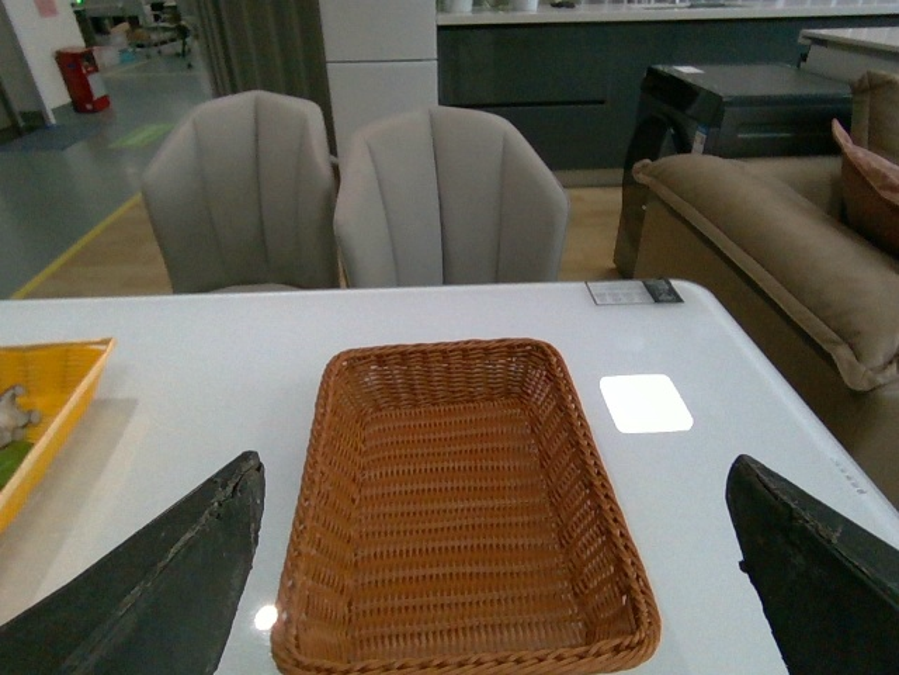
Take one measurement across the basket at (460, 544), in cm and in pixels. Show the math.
Real size ~ 24.3 cm
Edges: (297, 506), (618, 506)
Size in pixels = 618 - 297 = 321 px
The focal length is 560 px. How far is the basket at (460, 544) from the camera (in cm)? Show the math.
Depth = focal length * real size / size in pixels = 560 * 24.3 / 321 = 42.4 cm
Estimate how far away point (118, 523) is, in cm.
50.5
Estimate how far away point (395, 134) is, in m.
1.024
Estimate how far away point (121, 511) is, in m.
0.517
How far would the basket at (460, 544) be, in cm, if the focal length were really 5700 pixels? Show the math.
Depth = focal length * real size / size in pixels = 5700 * 24.3 / 321 = 431.5 cm
